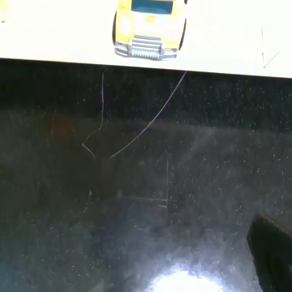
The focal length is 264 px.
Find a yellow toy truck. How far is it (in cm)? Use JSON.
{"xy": [150, 28], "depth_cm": 20.7}
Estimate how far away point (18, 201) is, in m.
0.313
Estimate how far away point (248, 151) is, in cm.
31.5
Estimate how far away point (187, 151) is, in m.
0.319
